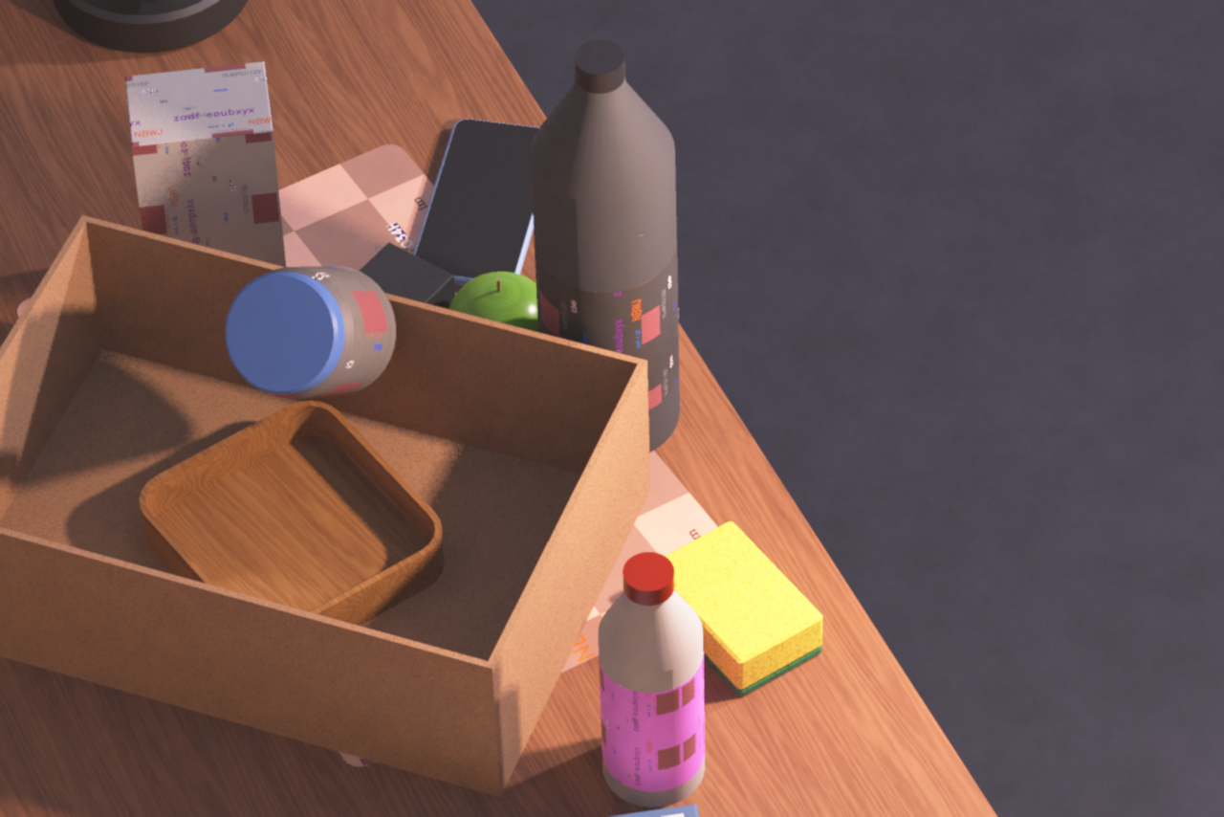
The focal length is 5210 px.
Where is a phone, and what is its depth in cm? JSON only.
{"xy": [480, 202], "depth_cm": 344.5}
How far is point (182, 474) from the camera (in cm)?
325.9
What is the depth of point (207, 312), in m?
3.304
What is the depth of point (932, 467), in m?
4.366
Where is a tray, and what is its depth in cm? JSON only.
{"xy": [295, 518], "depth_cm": 326.2}
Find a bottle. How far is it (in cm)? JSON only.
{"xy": [609, 227], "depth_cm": 314.1}
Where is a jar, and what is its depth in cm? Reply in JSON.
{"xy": [311, 332], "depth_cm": 314.2}
